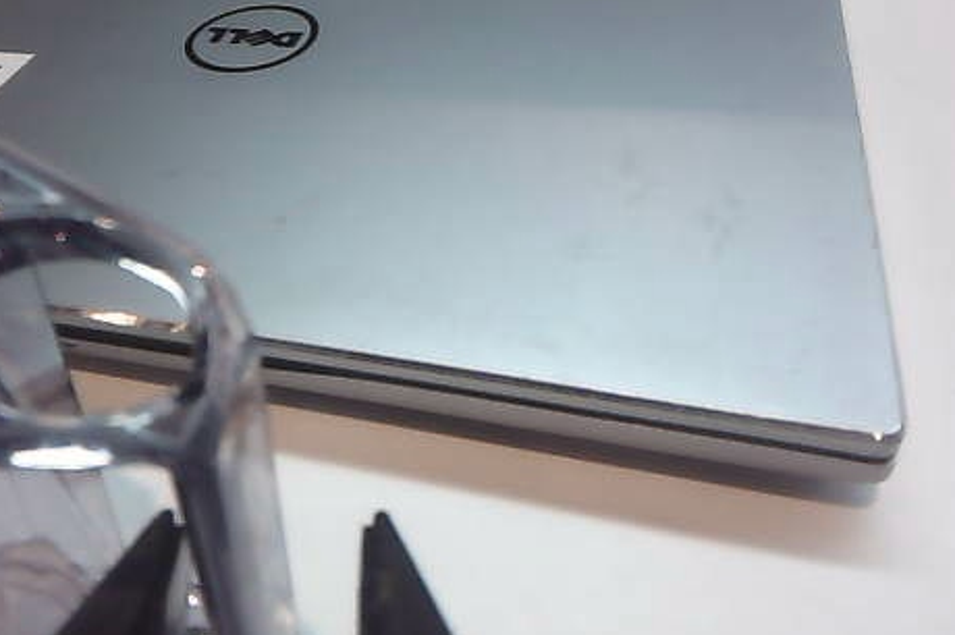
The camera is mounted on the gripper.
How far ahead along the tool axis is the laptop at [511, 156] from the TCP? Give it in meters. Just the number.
0.130
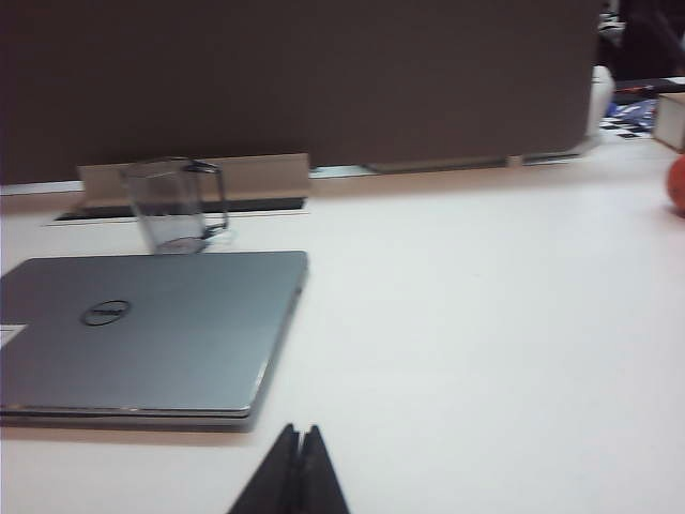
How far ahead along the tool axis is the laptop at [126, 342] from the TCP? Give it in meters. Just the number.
0.229
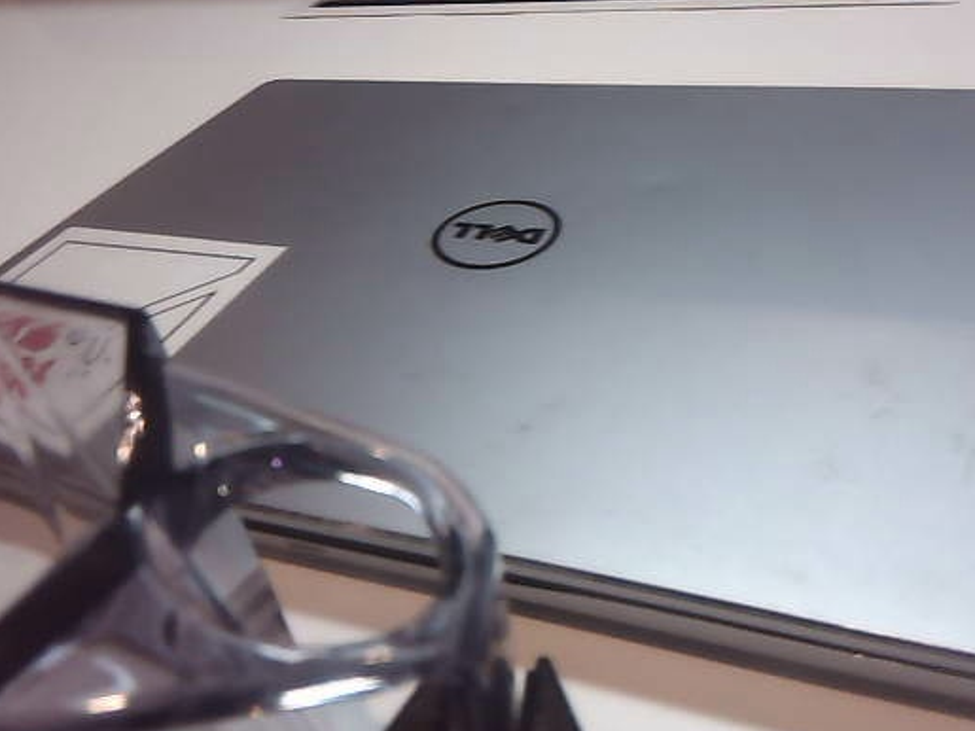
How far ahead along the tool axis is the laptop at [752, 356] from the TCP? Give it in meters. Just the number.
0.112
